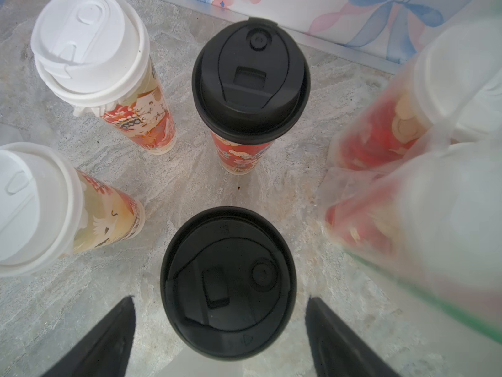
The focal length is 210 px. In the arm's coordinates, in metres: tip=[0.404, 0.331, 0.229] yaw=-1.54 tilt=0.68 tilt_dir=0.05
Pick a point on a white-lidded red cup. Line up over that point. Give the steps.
White-lidded red cup: at (88, 51)
Where the gripper would land: (227, 291)
Offset right in the image ≈ -0.101 m
Offset up in the image ≈ 0.152 m
Image right, in the arm's axes = (cos(yaw), sin(yaw)) = (cos(-1.54), sin(-1.54)) = (0.031, -1.000)
Image up, in the arm's axes = (-sin(yaw), cos(yaw)) = (1.000, 0.031)
Move = offset right × image right + offset up × image up = -0.101 × (0.031, -1.000) + 0.152 × (1.000, 0.031) = (0.149, 0.106) m
Target = tip + move = (0.404, 0.331) + (0.149, 0.106) = (0.553, 0.437) m
Length of the move = √(0.149² + 0.106²) = 0.183 m
Already lined up (within 0.02 m)? 0.183 ≥ 0.02, so no
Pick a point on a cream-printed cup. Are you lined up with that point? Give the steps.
Cream-printed cup: at (12, 209)
Where the gripper would land: (227, 291)
Offset right in the image ≈ -0.139 m
Offset up in the image ≈ 0.045 m
Image right, in the arm's axes = (cos(yaw), sin(yaw)) = (cos(-1.54), sin(-1.54)) = (0.031, -1.000)
Image up, in the arm's axes = (-sin(yaw), cos(yaw)) = (1.000, 0.031)
Move = offset right × image right + offset up × image up = -0.139 × (0.031, -1.000) + 0.045 × (1.000, 0.031) = (0.041, 0.140) m
Target = tip + move = (0.404, 0.331) + (0.041, 0.140) = (0.445, 0.471) m
Length of the move = √(0.041² + 0.140²) = 0.146 m
Lined up (within 0.02 m)? 0.146 ≥ 0.02, so no
